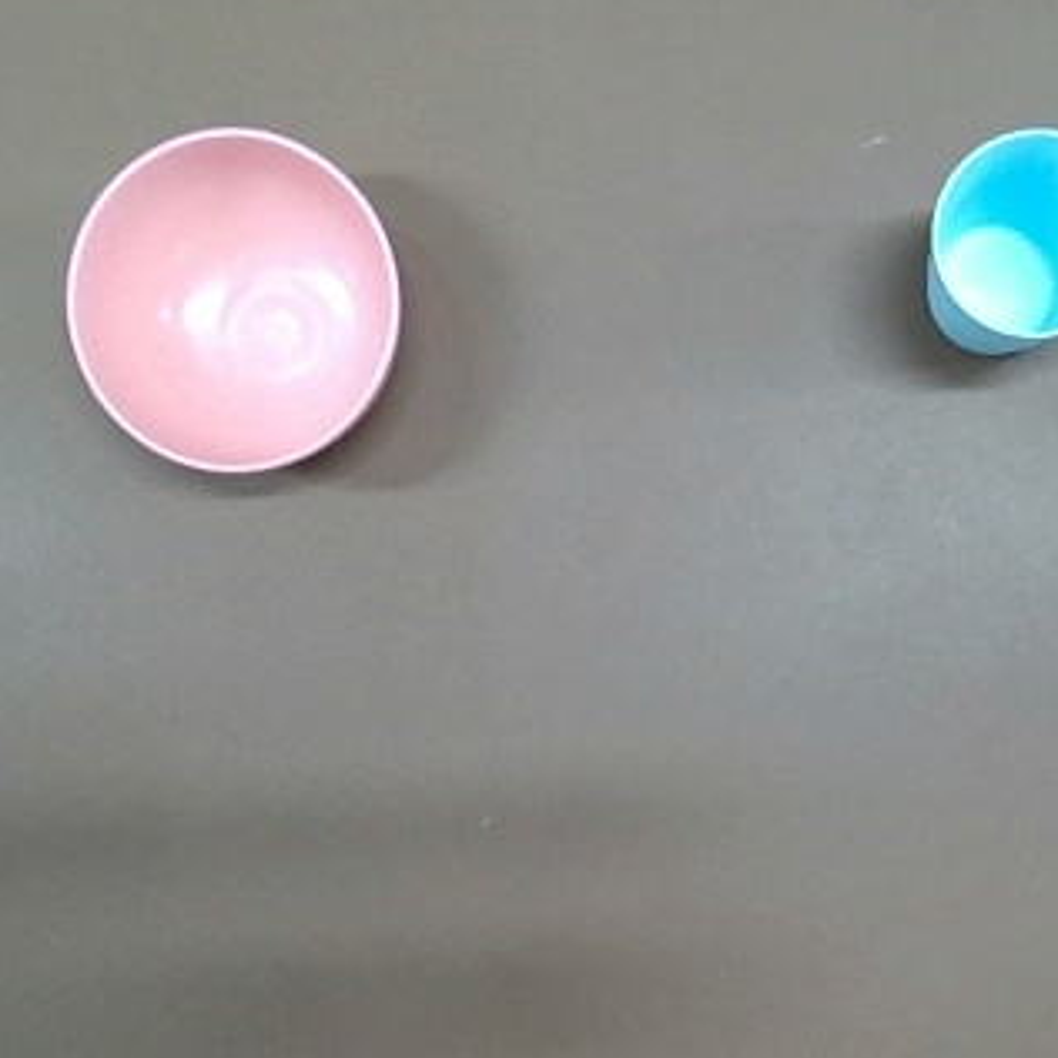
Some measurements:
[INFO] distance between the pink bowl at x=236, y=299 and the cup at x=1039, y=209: 34.2 centimeters
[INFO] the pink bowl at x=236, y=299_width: 13.2 centimeters
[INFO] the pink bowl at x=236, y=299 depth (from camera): 55.5 centimeters
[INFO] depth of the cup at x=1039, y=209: 53.2 centimeters
